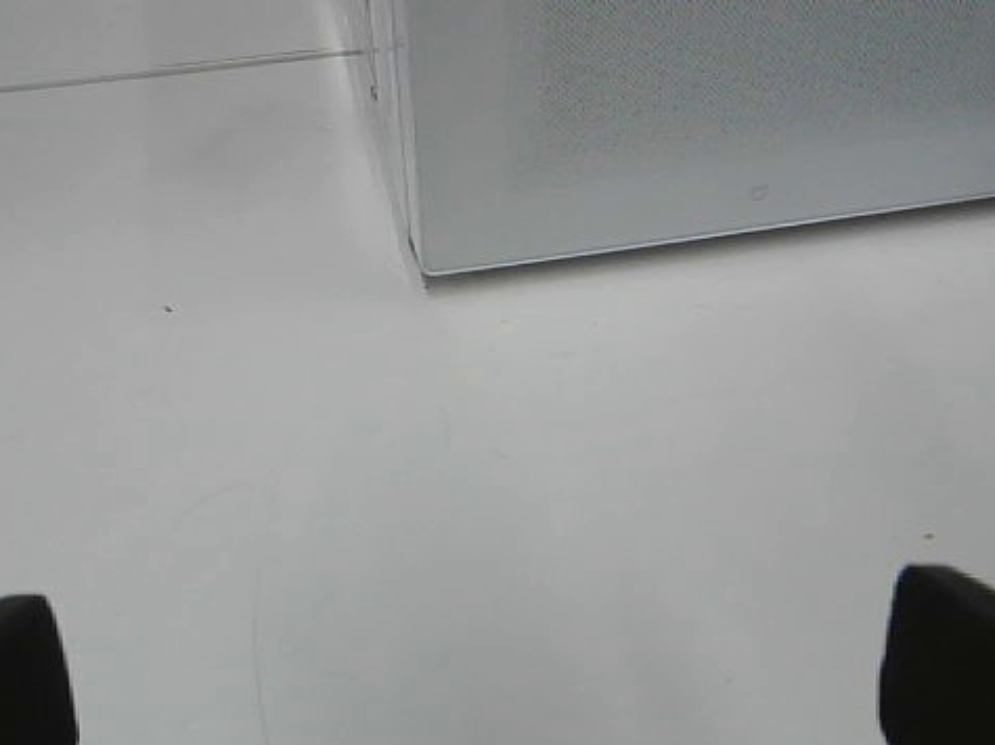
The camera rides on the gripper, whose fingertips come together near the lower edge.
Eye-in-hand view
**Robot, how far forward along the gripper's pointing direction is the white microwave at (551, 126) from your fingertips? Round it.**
16 inches

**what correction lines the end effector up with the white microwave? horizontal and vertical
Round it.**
right by 2 inches, up by 2 inches

